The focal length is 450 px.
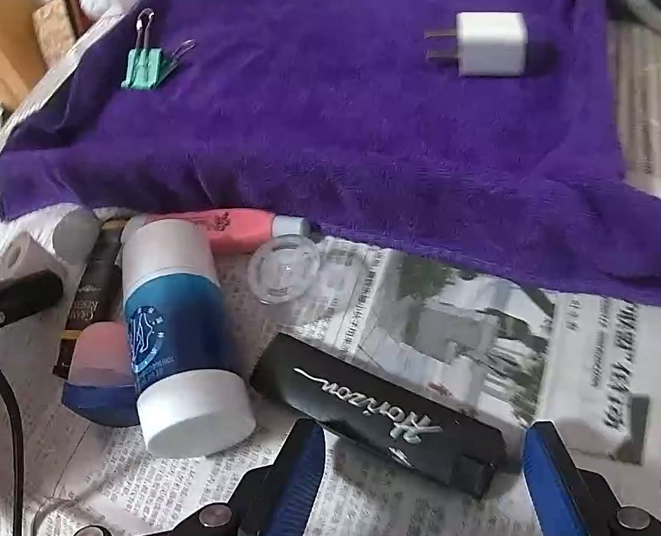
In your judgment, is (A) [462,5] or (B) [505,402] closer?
(B) [505,402]

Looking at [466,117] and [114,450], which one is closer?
[114,450]

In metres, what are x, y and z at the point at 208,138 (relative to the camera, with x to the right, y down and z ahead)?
(-0.064, -0.065, 0.215)

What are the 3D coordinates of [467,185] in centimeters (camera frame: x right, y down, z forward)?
(3.7, -2.4, 11.9)

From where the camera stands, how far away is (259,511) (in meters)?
0.08

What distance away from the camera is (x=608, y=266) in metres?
0.11

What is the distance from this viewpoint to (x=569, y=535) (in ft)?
0.20

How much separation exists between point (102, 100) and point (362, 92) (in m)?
0.20

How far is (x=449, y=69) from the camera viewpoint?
19.7 cm

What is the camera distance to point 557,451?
8.2 centimetres

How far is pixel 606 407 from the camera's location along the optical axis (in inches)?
4.28

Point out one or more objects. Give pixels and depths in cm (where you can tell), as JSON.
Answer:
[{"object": "pink highlighter", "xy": [231, 228], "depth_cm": 17.0}, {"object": "clear lid", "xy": [285, 273]}, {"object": "black Horizon case", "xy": [376, 415], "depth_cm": 11.9}, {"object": "blue-labelled white bottle", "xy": [176, 331], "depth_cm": 12.6}]

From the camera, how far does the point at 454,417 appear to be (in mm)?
114

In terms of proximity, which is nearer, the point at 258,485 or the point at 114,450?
the point at 258,485

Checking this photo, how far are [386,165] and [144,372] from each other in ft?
0.30

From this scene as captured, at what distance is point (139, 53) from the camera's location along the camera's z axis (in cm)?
26.2

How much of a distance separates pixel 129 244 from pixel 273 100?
0.11 metres

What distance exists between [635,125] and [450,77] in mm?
90
